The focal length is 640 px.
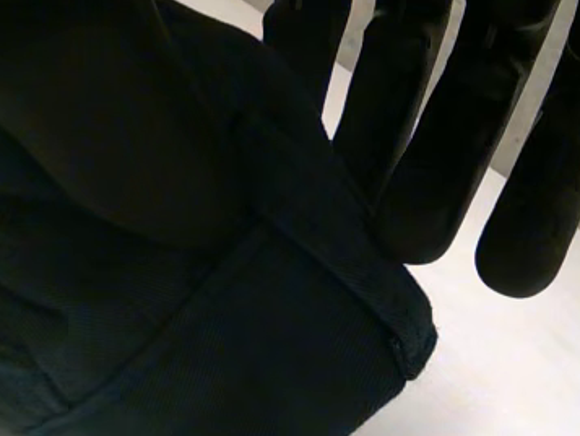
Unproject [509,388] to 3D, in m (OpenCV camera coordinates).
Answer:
(0.111, 0.086, 0.313)

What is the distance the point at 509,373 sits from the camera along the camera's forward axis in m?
0.325

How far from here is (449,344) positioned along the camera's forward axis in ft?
1.072

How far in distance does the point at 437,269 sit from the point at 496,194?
0.720ft

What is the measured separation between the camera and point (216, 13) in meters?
0.730

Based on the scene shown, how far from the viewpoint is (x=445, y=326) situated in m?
0.341

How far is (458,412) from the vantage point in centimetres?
28.0

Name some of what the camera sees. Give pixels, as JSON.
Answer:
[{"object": "hem", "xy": [249, 383]}]

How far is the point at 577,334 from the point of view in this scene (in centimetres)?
40.1

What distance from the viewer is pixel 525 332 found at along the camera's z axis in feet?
1.227

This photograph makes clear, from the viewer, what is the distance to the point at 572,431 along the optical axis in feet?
0.991

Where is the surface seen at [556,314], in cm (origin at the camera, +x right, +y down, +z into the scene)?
(17.7, 6.4, 41.4)
